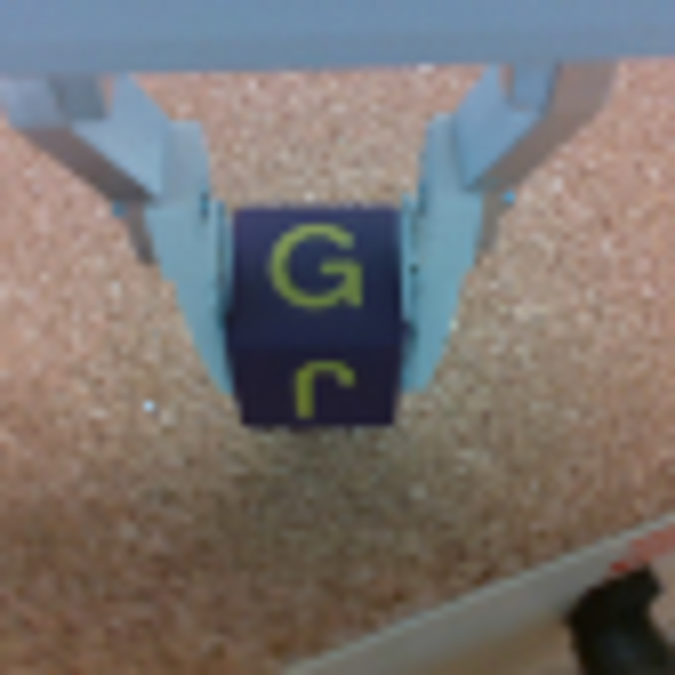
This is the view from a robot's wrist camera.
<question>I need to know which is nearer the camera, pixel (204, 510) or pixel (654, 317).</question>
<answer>Pixel (204, 510)</answer>
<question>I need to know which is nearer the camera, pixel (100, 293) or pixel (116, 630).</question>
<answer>Pixel (116, 630)</answer>
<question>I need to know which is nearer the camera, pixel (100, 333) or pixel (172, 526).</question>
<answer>Pixel (172, 526)</answer>
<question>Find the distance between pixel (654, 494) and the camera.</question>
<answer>229 millimeters</answer>
